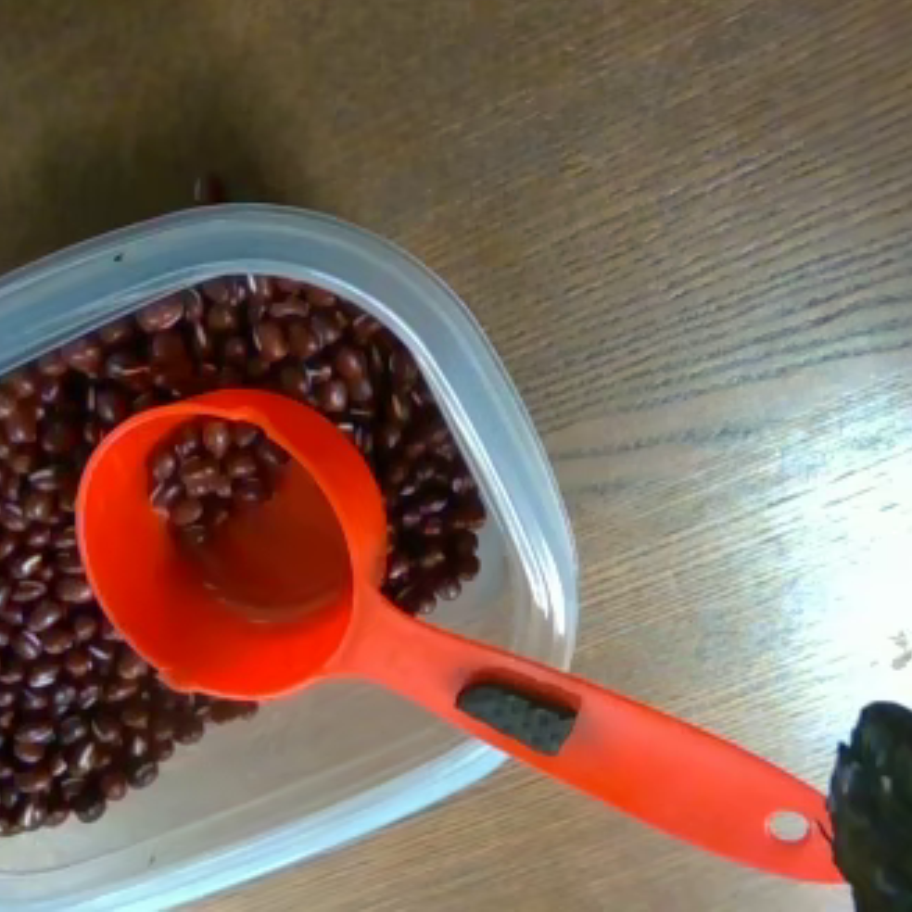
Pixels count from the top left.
the scoop at x=254, y=615 along-axis offset from fingertips = 79 millimeters
sideways offset of the scoop at x=254, y=615 from fingertips = 34 millimeters left
